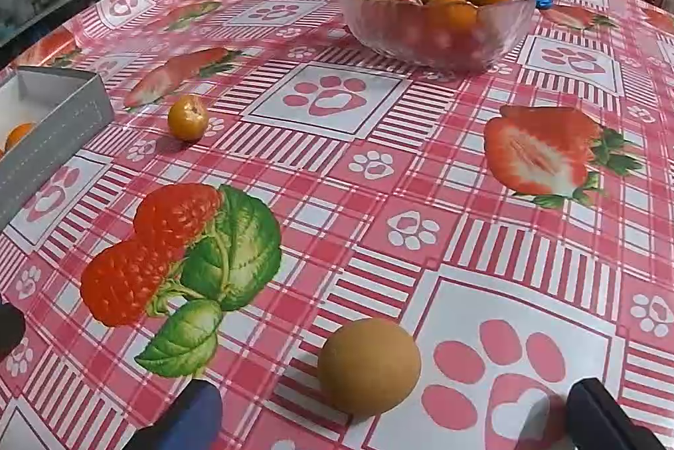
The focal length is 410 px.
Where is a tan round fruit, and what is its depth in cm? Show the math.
Position in the image: (370, 361)
Opposite edges: (320, 382), (418, 352)
Span in the image = √((418 − 320)² + (382 − 352)²) = 102 px
Physical span ≈ 2.6 cm
Depth = focal length × physical span ÷ span in the image = 410 × 2.6 ÷ 102 = 10.5 cm
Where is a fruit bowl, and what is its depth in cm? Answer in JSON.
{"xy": [452, 38], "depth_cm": 19.7}
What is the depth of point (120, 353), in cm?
12.2
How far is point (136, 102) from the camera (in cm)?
22.5
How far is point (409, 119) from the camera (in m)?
0.195
